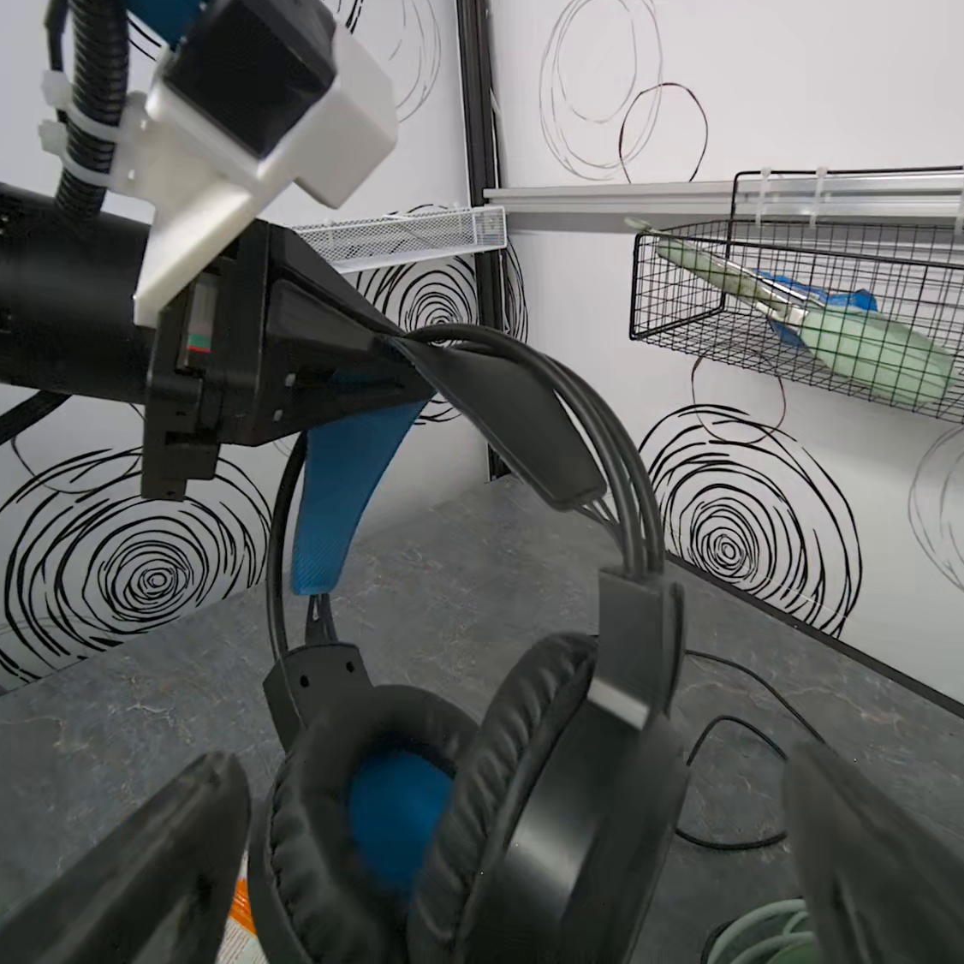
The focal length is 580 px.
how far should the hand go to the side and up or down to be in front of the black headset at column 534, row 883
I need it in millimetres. Right by 6 mm, down by 56 mm
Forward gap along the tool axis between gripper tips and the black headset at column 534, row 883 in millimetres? 14 mm
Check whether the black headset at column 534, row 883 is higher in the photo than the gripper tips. No
